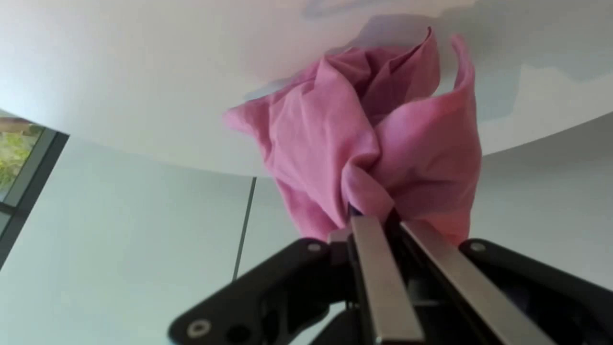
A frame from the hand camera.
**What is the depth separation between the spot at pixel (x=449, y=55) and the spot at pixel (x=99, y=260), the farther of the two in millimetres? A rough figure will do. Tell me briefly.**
711 mm, approximately.

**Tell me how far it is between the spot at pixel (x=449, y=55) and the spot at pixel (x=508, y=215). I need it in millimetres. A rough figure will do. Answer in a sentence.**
It's about 446 mm.

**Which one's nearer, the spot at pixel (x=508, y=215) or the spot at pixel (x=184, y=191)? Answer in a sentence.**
The spot at pixel (x=508, y=215) is nearer.

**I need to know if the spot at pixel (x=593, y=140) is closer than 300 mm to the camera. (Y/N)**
N

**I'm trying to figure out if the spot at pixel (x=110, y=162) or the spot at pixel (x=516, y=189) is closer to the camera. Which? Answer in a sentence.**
The spot at pixel (x=516, y=189) is in front.

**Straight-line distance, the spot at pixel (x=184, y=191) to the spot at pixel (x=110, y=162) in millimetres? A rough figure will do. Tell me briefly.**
approx 362 mm

